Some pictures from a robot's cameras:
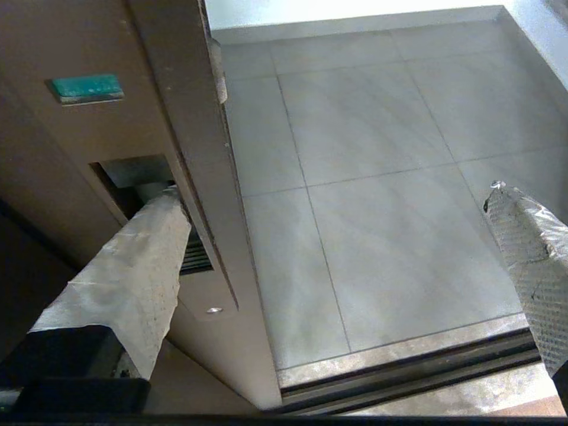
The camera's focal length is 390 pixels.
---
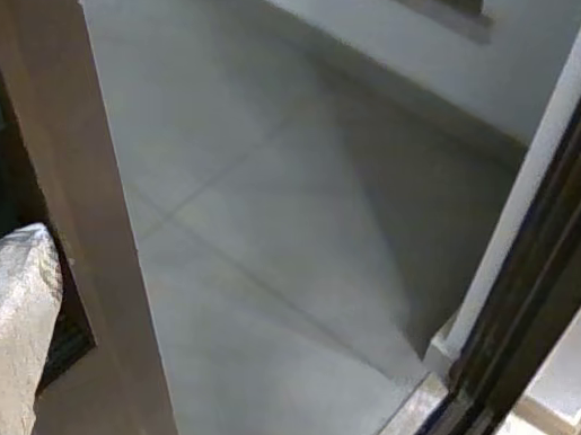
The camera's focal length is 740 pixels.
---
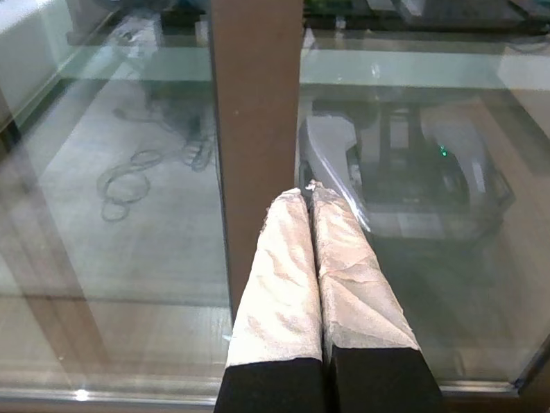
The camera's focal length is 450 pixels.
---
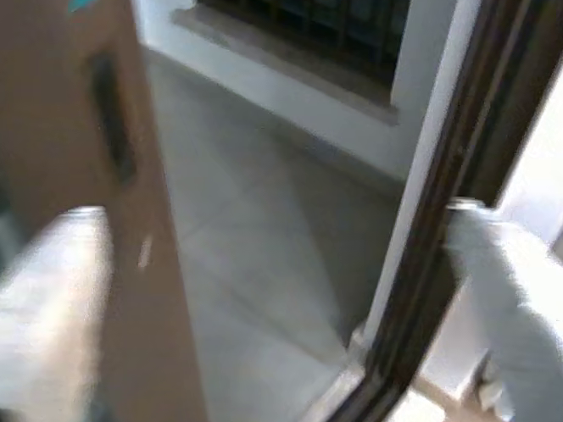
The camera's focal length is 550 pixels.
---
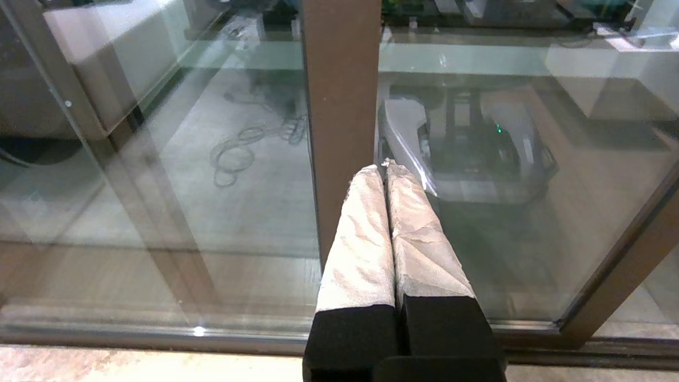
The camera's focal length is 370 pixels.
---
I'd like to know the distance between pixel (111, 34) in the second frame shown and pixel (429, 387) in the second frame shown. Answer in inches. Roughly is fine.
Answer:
It comes to 42 inches.
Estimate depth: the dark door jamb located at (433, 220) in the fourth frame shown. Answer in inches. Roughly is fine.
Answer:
I'd estimate 36 inches.
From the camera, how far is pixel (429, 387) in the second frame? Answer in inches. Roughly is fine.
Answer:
I'd say 51 inches.
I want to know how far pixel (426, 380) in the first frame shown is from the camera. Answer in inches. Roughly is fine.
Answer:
Estimated at 42 inches.
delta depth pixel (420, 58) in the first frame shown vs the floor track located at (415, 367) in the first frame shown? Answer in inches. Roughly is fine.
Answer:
Around 21 inches deeper.
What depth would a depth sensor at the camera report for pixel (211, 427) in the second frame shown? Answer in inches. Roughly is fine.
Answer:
Maybe 48 inches.
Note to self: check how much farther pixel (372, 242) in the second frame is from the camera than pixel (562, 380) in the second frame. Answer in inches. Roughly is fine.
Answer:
My estimate is 13 inches.
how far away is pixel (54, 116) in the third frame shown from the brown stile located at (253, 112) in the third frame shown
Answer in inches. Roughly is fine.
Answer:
Roughly 9 inches.
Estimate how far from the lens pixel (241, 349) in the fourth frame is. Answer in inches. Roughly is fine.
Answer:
That's 54 inches.
